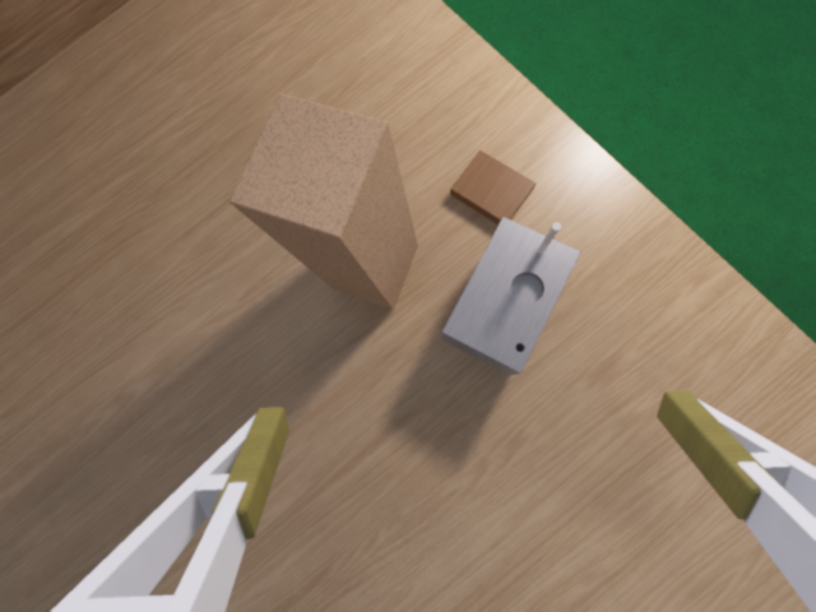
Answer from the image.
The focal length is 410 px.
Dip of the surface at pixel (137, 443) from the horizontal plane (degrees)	0
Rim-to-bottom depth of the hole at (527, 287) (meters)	0.007
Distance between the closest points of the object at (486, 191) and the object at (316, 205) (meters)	0.063
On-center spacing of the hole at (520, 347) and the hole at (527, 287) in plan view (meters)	0.049
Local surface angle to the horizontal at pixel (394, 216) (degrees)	90
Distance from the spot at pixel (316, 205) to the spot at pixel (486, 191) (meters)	0.230
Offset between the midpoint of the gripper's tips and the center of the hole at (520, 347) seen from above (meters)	0.061
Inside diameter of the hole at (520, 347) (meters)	0.007
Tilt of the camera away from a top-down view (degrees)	13
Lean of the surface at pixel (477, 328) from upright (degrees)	90
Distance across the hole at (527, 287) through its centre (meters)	0.026
